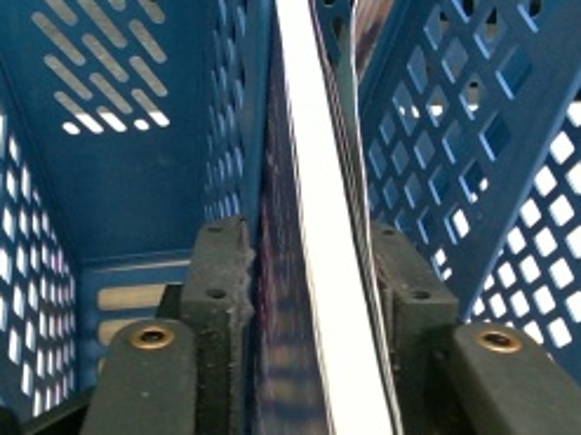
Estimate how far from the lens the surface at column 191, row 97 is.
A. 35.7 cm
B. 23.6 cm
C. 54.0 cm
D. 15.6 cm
B
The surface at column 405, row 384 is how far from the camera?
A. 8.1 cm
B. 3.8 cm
A
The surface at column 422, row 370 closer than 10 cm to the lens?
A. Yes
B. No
A
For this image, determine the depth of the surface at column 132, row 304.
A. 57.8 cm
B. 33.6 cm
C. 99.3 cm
B
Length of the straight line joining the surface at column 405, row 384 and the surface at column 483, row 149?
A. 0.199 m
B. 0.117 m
B
